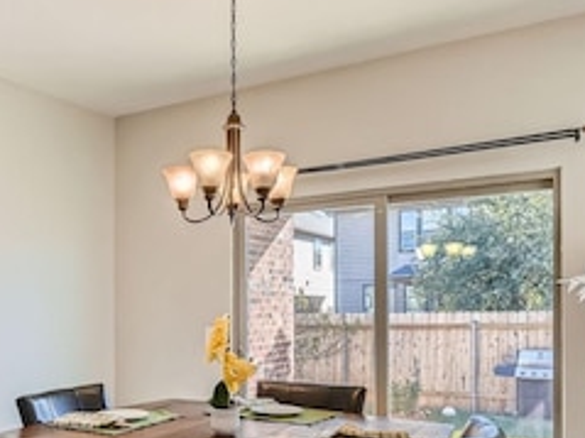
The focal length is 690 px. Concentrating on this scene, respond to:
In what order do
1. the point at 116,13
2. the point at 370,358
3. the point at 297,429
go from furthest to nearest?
1. the point at 370,358
2. the point at 116,13
3. the point at 297,429

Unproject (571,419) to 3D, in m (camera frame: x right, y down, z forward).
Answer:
(1.27, 0.96, 3.45)

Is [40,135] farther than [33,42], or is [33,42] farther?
[40,135]

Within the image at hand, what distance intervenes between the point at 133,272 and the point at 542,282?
2512mm

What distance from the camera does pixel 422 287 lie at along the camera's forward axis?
3.93 metres

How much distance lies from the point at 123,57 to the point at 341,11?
1.17 metres

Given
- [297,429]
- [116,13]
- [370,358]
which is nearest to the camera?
[297,429]

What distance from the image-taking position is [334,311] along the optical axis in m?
4.12

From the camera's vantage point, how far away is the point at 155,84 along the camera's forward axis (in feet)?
14.0

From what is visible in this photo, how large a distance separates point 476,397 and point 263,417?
1.51 m

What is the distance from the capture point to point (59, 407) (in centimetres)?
273

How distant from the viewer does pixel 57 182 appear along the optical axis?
4.30 meters

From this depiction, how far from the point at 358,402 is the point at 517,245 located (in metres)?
1.31

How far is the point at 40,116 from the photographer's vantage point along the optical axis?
4218mm

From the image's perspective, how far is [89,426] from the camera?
2.30 meters

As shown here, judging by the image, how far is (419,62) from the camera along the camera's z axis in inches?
157

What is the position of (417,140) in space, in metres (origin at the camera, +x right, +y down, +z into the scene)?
(0.61, -0.38, 3.94)

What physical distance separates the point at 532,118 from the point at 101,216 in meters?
2.65

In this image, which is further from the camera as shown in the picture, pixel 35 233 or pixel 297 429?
pixel 35 233

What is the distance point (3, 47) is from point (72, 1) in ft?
2.22

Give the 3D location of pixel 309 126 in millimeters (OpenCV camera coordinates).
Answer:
(60, -518, 4236)

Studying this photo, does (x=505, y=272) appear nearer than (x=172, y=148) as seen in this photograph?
Yes

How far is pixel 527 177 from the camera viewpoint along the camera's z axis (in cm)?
373
